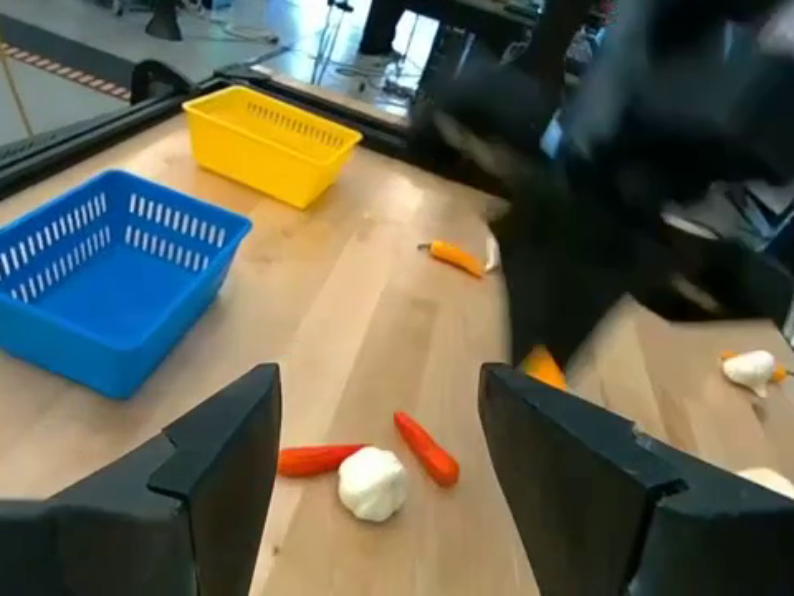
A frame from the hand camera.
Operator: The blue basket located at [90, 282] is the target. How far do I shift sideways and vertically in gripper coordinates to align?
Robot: Left: 17.5 cm; down: 5.5 cm
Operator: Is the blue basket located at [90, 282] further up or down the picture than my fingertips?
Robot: Up
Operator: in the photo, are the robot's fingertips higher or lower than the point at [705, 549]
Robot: Higher
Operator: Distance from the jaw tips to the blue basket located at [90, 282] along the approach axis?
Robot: ~24.8 cm
